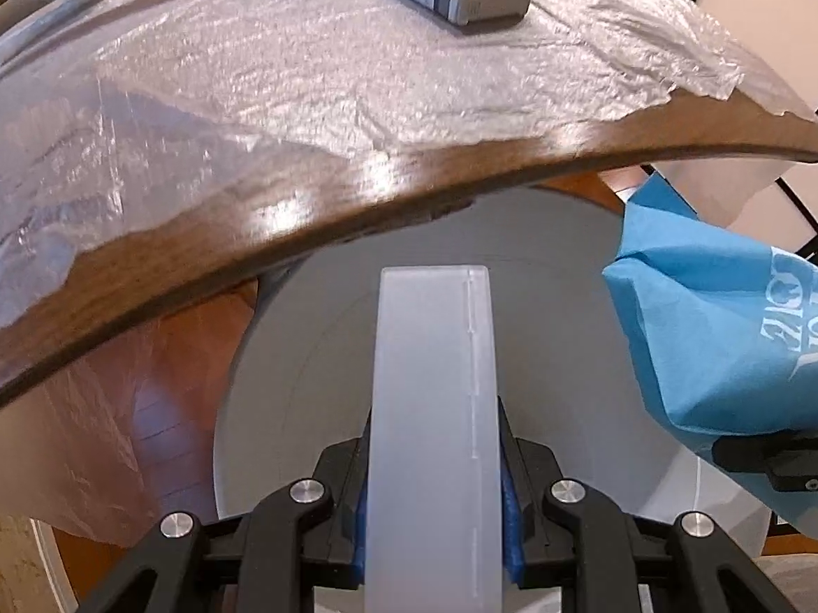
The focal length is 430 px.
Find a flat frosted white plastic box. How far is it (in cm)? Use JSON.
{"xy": [432, 442], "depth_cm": 7.9}
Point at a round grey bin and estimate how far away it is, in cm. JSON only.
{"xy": [300, 358], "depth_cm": 17.7}
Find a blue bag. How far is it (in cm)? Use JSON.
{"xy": [738, 330], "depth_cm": 10.1}
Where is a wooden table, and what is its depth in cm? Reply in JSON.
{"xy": [327, 210], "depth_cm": 11.3}
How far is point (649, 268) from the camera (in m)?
0.121
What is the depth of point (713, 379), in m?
0.099
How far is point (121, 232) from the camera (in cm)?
10.2
